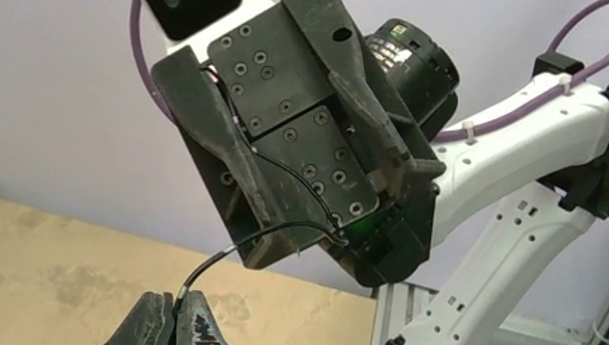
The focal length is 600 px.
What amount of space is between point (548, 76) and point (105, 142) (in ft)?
2.075

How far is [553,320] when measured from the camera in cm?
88.9

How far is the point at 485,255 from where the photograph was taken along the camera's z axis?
0.566 metres

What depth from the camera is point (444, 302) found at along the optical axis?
579 millimetres

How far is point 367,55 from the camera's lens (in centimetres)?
25.5

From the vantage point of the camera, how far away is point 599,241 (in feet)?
2.714

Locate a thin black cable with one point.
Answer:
(254, 237)

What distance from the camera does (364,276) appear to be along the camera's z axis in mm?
388

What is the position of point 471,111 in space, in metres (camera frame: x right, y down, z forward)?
(0.200, -0.074, 0.789)

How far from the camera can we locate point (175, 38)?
0.956 ft

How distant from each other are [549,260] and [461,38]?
309 mm

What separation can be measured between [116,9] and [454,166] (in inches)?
22.05

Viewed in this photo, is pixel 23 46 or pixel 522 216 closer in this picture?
pixel 522 216

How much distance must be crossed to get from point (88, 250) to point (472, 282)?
567mm

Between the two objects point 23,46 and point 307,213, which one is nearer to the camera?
point 307,213

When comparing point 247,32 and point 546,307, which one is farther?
point 546,307

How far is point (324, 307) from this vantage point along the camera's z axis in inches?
33.73

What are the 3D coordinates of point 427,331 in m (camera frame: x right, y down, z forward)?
(0.112, 0.149, 0.580)
